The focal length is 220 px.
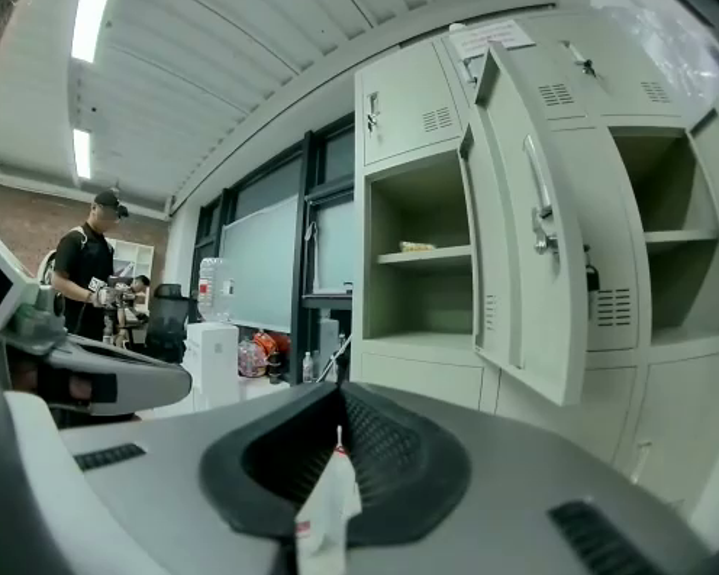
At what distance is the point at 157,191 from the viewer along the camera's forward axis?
9.128 feet

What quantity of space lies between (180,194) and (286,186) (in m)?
2.559

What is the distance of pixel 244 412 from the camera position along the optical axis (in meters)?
0.067

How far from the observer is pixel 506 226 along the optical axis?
0.258 metres

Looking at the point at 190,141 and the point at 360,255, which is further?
the point at 190,141

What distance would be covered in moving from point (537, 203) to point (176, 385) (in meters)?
0.372

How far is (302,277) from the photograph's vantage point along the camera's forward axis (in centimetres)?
158.0

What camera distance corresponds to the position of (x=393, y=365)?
46.0cm

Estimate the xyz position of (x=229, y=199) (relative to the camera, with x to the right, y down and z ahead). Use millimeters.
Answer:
(-1809, -1237, 2609)

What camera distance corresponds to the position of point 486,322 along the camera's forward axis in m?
0.368

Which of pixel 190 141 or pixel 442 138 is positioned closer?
pixel 442 138

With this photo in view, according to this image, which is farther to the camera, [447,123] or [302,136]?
[302,136]

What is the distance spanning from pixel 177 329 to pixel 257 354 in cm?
101.1

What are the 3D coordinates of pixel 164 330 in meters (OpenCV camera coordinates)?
(-1.988, 0.482, 1.743)

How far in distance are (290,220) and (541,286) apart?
191.6 cm

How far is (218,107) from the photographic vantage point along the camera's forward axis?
149.6 cm

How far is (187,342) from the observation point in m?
1.283

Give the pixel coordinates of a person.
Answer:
(90, 270)
